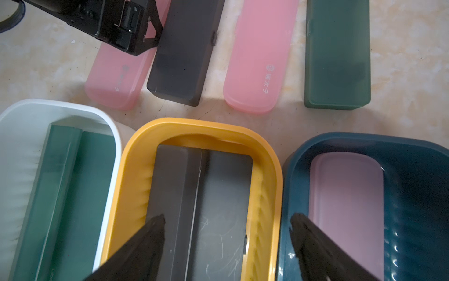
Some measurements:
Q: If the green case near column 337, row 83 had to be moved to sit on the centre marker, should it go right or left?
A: left
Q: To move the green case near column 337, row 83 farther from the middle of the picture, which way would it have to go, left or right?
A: right
